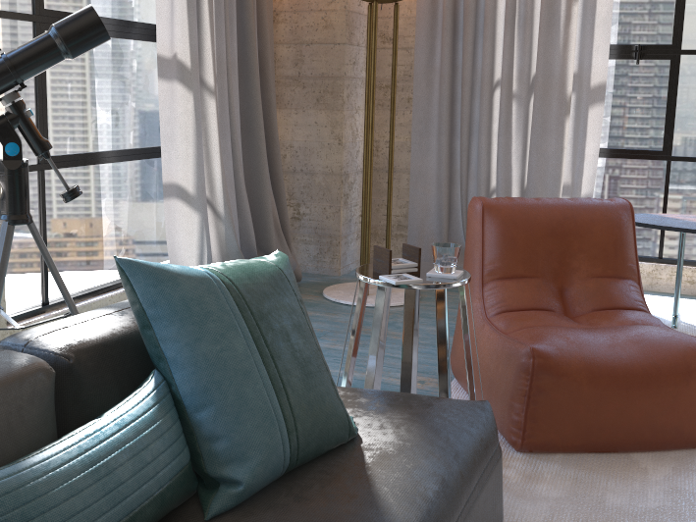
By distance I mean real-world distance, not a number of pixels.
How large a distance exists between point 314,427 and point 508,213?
72.0 inches

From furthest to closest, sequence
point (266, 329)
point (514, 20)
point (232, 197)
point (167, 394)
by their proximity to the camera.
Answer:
point (514, 20)
point (232, 197)
point (266, 329)
point (167, 394)

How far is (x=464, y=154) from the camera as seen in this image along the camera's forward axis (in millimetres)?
5381

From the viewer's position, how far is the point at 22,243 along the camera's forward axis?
12.0 feet

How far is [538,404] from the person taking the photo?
2.85 meters

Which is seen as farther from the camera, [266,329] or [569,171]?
[569,171]

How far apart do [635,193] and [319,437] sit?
4.09m

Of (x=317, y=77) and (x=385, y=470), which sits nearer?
(x=385, y=470)

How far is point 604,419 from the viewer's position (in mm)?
2867

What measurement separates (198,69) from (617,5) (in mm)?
2597

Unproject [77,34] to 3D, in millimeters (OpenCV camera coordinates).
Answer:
(-811, -678, 2572)

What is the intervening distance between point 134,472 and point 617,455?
190cm

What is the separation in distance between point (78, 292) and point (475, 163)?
8.56 feet

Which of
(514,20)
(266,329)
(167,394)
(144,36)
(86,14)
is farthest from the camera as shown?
(514,20)

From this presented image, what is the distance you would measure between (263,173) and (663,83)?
2444 millimetres

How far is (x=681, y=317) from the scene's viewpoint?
186 inches

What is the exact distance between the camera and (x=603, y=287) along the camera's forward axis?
3.39 m

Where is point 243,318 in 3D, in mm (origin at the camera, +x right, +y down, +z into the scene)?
(-210, 116, 1753)

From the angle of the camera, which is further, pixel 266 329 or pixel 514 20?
pixel 514 20

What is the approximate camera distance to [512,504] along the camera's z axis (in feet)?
8.27

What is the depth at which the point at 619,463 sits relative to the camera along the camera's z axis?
9.24ft

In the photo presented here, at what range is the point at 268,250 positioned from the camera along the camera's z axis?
194 inches

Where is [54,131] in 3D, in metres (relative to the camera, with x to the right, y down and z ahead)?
(-1.29, -0.57, 3.78)
